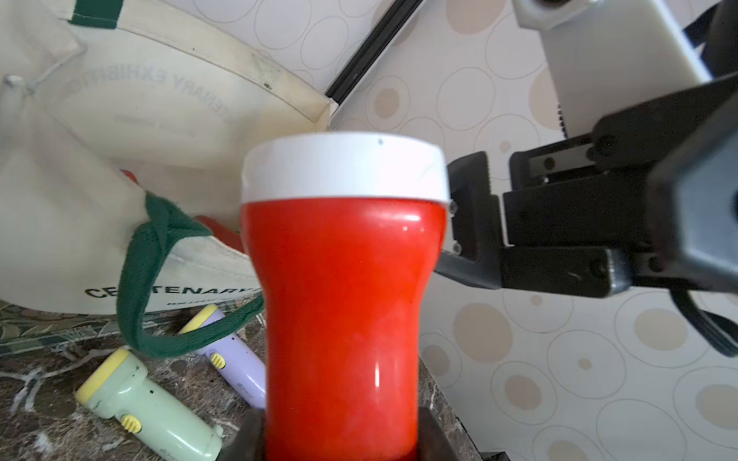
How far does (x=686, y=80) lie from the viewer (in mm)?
132

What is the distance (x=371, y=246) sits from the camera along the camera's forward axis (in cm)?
6.6

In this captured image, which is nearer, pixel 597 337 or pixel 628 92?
pixel 628 92

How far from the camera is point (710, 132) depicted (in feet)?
0.247

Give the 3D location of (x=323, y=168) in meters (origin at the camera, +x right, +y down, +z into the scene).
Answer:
(-0.009, -0.011, 0.065)

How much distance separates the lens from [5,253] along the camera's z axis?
0.592 ft

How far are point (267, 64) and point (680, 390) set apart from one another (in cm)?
68.9

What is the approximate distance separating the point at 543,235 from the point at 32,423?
1.190 feet

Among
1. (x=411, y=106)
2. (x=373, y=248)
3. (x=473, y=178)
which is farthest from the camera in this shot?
(x=411, y=106)

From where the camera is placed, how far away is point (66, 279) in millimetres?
193

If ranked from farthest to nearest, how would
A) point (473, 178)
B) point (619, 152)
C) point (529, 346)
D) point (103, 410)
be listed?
point (529, 346) → point (103, 410) → point (473, 178) → point (619, 152)

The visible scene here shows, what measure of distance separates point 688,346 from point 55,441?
0.741 meters

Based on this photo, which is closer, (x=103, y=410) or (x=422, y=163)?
(x=422, y=163)

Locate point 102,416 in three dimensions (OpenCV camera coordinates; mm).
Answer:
(-210, 138, 261)

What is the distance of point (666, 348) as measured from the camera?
55.3 cm

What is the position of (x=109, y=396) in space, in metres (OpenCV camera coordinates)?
(-0.200, 0.120, 0.255)

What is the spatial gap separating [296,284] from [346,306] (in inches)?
0.41

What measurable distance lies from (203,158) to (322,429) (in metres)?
0.397

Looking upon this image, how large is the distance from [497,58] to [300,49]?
1.136ft

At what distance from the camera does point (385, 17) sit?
696 mm

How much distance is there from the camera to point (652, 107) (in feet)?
0.434

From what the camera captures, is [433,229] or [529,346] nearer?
[433,229]

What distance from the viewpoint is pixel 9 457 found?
0.222 m
